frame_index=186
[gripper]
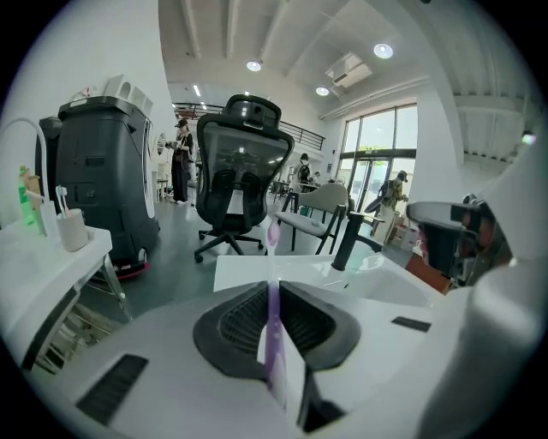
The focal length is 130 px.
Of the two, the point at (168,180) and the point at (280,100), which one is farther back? the point at (280,100)
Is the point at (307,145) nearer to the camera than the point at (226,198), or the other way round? the point at (226,198)
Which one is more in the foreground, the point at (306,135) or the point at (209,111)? the point at (209,111)
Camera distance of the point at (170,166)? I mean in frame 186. 2.41 m
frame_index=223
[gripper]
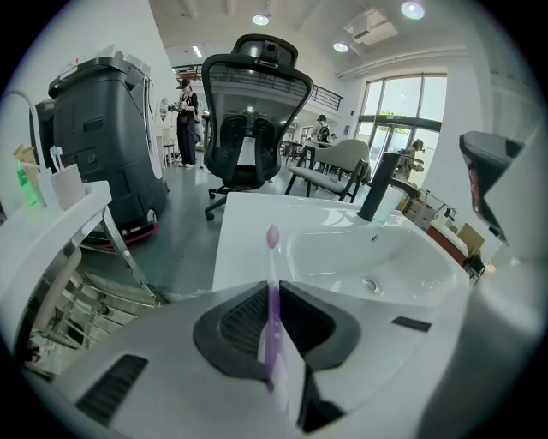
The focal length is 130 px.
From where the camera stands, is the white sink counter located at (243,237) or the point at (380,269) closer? the white sink counter located at (243,237)
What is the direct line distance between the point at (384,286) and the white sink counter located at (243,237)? 0.40 m
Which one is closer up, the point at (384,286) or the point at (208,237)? the point at (384,286)
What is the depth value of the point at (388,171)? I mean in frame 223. 0.24 m
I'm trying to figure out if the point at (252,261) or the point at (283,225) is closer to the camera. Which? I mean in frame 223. the point at (252,261)
